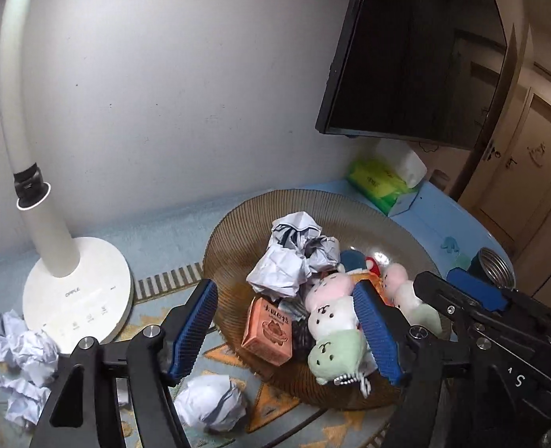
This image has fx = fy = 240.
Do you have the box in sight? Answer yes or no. yes
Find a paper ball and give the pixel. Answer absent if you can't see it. column 211, row 401
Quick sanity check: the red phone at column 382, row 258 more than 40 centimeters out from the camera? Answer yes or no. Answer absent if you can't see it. absent
